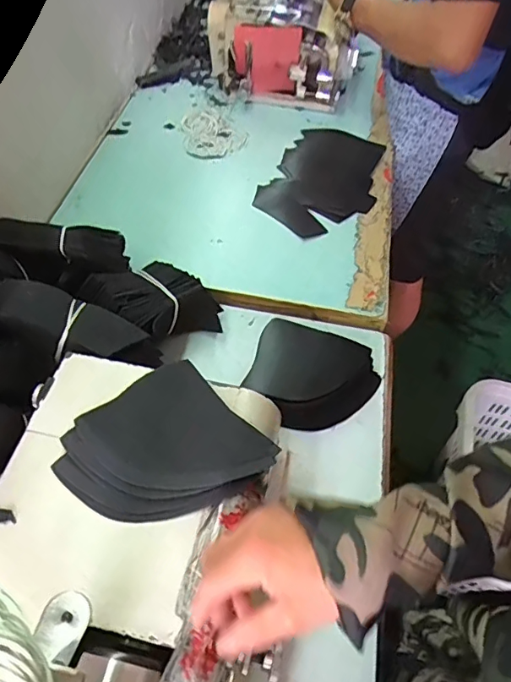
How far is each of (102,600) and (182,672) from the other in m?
0.076

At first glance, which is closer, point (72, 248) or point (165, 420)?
point (165, 420)

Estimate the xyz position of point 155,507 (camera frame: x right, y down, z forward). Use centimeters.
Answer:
(-8.0, 13.3, 39.8)

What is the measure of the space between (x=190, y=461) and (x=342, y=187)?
599mm

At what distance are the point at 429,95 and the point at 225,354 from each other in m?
0.603

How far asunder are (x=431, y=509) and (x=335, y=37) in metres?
0.865

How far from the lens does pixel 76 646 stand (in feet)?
1.121

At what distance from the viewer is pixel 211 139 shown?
919 mm

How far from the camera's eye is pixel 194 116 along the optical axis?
953 millimetres

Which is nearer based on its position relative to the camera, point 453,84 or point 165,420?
point 165,420

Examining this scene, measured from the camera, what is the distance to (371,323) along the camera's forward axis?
2.329ft

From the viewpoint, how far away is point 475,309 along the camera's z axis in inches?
71.07

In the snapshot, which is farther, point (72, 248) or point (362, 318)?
point (362, 318)

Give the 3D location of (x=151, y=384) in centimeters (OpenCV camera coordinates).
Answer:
(-9.5, 4.0, 45.9)

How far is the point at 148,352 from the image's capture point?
0.556m

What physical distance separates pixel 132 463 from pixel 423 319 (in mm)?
1390

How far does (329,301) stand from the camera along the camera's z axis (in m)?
0.717

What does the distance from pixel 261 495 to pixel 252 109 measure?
2.687 ft

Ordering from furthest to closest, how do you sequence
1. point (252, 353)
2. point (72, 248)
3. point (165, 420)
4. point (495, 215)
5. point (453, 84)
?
point (495, 215)
point (453, 84)
point (252, 353)
point (72, 248)
point (165, 420)

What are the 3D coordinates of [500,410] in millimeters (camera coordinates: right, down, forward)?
(591, 168, 1221)

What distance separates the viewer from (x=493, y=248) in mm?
1977

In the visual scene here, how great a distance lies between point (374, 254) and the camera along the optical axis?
2.541ft

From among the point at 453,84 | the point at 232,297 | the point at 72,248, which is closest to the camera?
the point at 72,248
